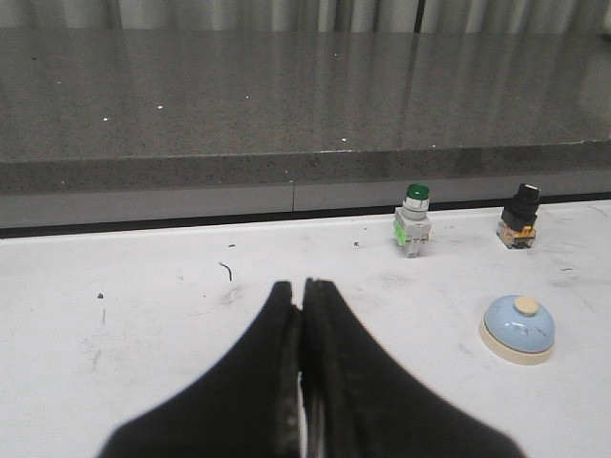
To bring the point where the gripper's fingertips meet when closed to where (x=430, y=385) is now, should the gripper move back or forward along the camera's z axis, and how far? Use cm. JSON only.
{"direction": "forward", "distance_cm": 26.9}

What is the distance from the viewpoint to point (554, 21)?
1139 mm

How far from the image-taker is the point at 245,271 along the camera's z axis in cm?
49.2

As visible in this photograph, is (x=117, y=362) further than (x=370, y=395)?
Yes

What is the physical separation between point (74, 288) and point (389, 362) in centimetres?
44.6

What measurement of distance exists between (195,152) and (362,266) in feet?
0.72

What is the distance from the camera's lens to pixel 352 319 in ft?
0.35

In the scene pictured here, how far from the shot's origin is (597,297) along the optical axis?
1.601 feet

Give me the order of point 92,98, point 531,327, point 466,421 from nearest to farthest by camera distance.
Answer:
point 466,421, point 531,327, point 92,98

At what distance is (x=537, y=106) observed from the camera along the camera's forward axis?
0.69 meters

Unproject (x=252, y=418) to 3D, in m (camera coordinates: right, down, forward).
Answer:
(-0.007, 0.027, 0.062)

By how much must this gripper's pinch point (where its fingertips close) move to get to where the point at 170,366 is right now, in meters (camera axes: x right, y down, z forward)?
(-0.111, 0.096, 0.272)

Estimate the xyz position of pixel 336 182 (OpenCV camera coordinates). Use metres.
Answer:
(0.036, -0.032, 0.553)

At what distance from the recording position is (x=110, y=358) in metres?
0.39

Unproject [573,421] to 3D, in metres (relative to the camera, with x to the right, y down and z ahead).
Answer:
(0.205, 0.162, 0.364)

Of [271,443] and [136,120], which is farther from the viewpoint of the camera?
[136,120]

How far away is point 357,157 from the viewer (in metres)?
0.54

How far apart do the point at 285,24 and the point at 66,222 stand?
0.68 m

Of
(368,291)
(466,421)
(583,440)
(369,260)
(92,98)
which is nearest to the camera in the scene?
(466,421)

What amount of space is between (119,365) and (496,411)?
30.1 centimetres

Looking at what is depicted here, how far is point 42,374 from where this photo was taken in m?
0.38

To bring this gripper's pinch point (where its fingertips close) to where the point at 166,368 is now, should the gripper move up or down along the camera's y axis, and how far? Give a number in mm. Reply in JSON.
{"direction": "down", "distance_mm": 97}

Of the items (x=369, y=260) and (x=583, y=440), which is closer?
(x=583, y=440)

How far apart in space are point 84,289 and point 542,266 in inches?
18.93

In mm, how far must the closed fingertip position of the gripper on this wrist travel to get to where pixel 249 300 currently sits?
350

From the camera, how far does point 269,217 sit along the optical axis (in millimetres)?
570

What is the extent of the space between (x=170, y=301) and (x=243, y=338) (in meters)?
0.38
